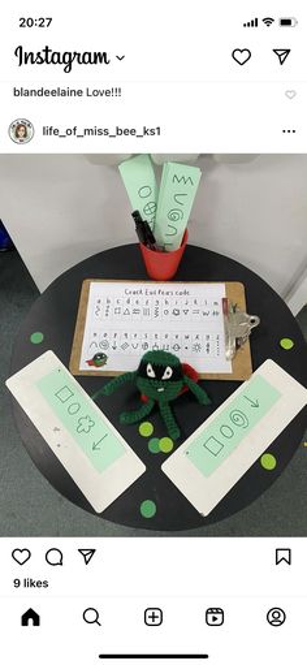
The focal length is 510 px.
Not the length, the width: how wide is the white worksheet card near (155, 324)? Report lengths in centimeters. 16.9 centimetres
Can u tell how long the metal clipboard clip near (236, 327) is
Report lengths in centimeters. 10.0 centimetres
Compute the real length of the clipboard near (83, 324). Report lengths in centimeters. 31.9 centimetres
